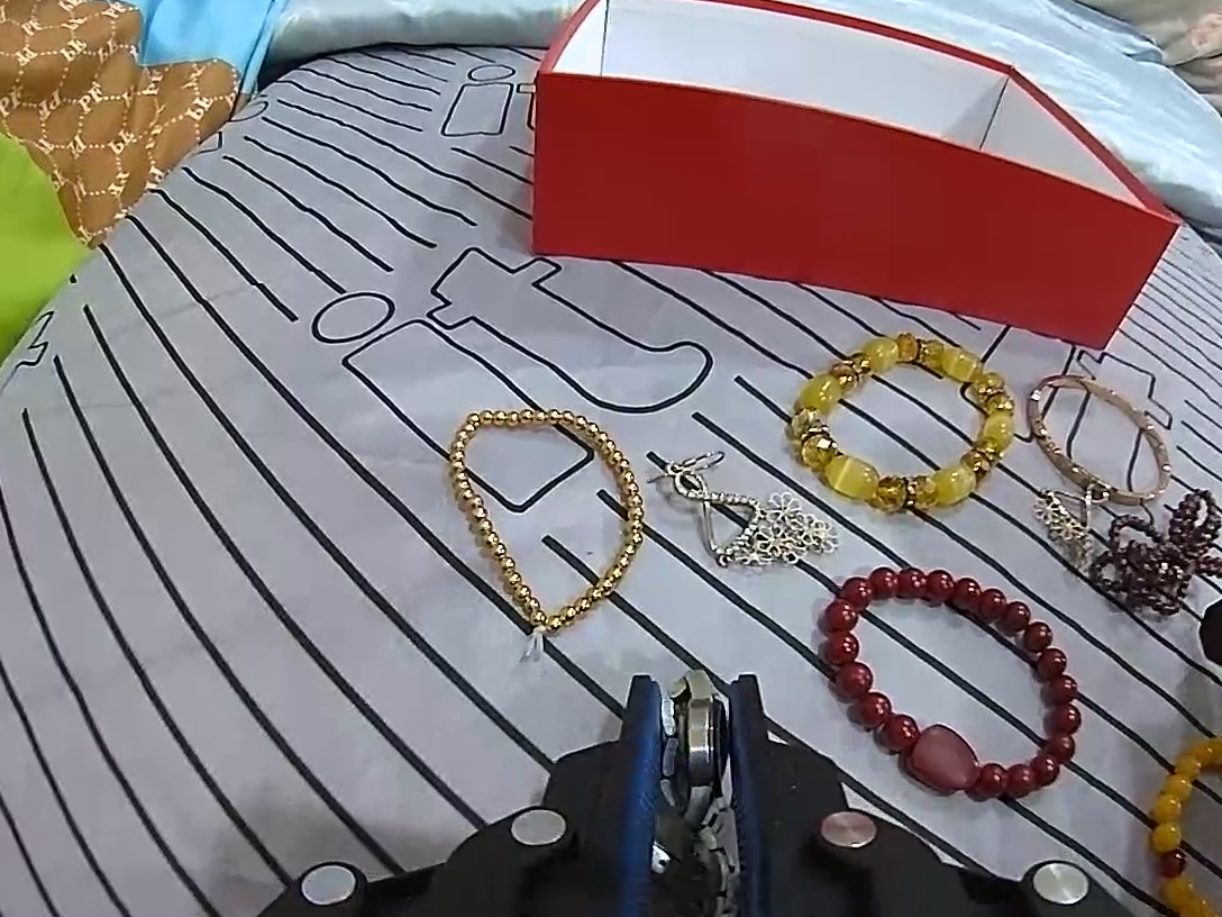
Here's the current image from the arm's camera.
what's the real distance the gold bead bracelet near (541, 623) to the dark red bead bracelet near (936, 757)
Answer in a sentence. The direct distance between the gold bead bracelet near (541, 623) and the dark red bead bracelet near (936, 757) works out to 0.087 metres.
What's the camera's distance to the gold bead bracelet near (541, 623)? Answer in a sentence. Seen from the camera, the gold bead bracelet near (541, 623) lies at a depth of 0.141 metres.
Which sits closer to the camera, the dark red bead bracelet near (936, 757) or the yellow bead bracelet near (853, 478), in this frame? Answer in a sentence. Between the dark red bead bracelet near (936, 757) and the yellow bead bracelet near (853, 478), the one more in the foreground is the dark red bead bracelet.
